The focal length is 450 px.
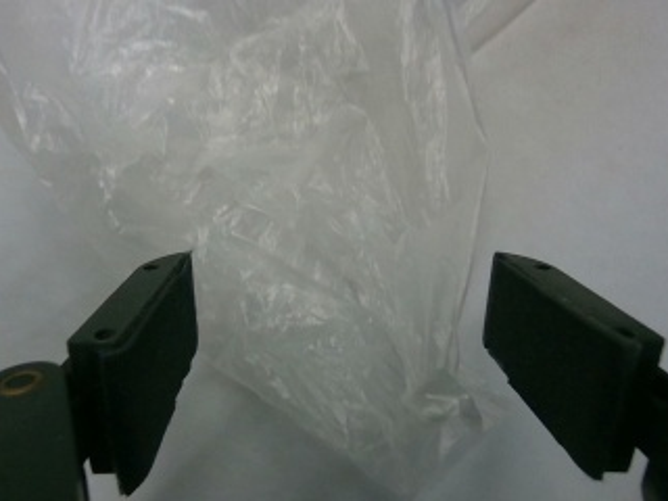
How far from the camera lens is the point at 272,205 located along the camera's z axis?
0.13m

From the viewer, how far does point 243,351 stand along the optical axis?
4.72 inches

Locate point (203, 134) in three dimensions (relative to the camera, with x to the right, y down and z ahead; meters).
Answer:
(-0.040, -0.036, 0.138)

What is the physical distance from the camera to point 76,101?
0.14m

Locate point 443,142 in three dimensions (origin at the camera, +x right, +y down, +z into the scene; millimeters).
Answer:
(34, -34, 145)

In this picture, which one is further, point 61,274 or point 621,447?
point 61,274

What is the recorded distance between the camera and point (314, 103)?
14.4 cm

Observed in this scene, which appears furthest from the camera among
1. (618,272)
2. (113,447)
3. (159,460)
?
(618,272)

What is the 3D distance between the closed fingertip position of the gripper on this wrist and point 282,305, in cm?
2.2

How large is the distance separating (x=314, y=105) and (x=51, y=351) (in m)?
0.10

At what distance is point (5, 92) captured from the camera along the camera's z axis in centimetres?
13.6

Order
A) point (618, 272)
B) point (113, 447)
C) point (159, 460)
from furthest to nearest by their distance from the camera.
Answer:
point (618, 272) > point (159, 460) > point (113, 447)

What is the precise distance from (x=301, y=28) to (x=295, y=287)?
0.09 m

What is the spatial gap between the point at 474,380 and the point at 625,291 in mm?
53

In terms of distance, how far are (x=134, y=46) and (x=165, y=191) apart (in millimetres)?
54

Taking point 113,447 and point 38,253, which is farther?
point 38,253

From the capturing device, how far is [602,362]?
7.0 centimetres

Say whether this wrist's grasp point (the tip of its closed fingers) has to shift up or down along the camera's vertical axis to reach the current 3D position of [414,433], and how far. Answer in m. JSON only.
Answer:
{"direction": "down", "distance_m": 0.040}

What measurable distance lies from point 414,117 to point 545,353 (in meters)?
0.09

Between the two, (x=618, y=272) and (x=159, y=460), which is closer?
(x=159, y=460)

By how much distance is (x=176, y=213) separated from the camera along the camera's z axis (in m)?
0.13

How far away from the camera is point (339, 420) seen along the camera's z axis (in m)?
0.12

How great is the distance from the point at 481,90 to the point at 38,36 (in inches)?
5.80

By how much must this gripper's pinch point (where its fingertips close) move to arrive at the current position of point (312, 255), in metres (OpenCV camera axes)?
(-0.009, -0.006, 0.016)

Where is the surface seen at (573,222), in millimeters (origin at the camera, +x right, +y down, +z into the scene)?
(72, -9, 141)

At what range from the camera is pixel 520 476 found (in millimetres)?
118

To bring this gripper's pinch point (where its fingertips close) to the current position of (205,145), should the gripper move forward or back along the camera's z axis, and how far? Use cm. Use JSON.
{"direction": "forward", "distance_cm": 2.3}
